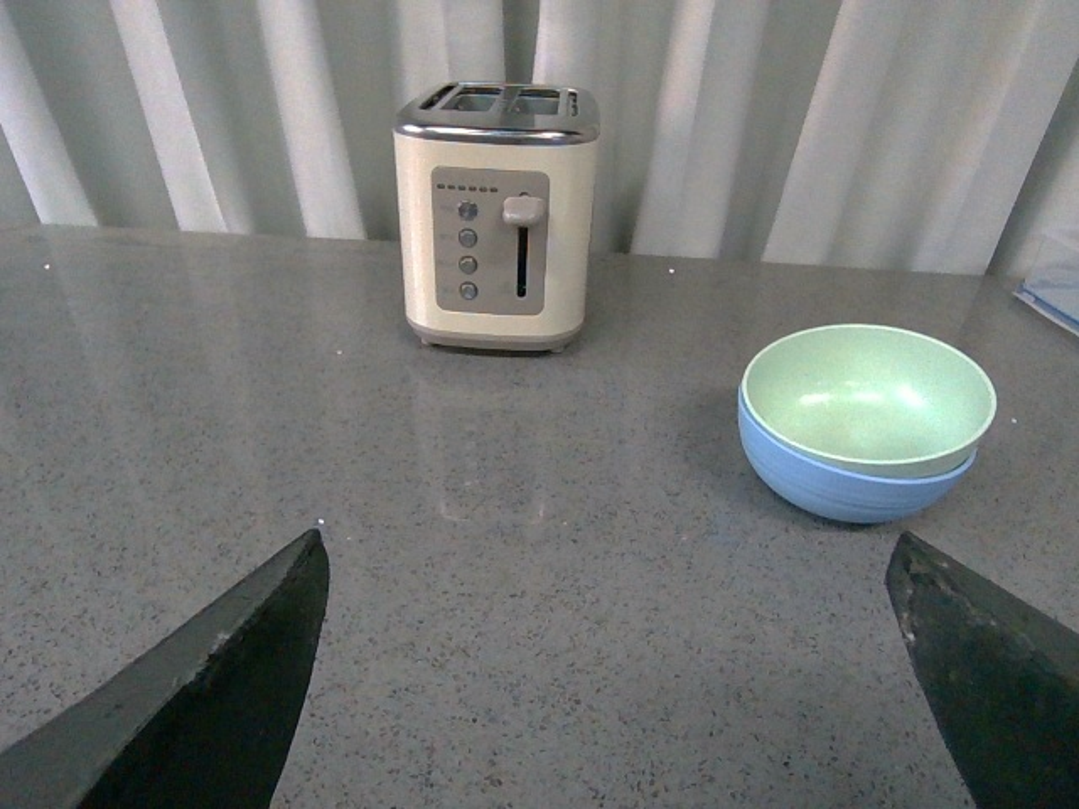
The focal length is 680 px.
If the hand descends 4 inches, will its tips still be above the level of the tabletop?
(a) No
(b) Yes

(b) Yes

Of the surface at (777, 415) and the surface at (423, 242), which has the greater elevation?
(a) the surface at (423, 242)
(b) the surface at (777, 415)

(a) the surface at (423, 242)

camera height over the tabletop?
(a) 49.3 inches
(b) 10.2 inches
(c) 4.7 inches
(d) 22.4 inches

(b) 10.2 inches

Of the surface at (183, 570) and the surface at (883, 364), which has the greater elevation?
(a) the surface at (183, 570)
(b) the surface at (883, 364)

(b) the surface at (883, 364)

